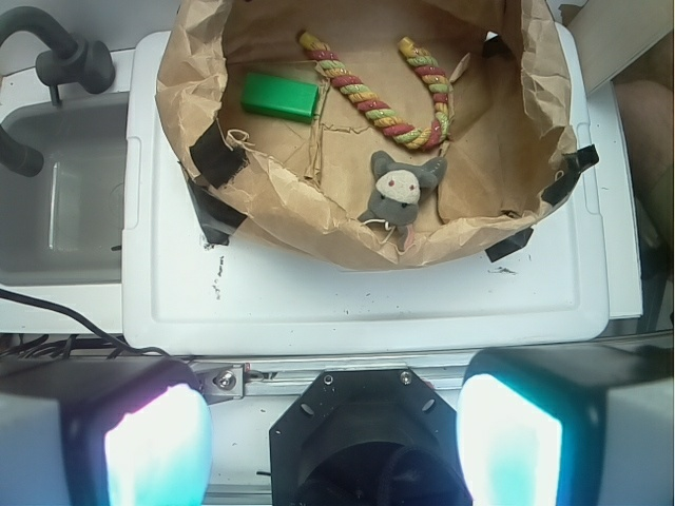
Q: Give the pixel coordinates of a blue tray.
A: Blue tray not visible.
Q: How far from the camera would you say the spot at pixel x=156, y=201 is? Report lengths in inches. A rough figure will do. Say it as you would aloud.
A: Twelve inches.
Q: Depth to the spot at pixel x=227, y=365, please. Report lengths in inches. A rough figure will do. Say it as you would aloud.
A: Eleven inches.
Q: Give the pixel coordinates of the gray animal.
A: x=398, y=190
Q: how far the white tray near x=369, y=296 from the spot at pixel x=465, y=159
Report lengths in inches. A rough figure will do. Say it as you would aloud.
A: Six inches.
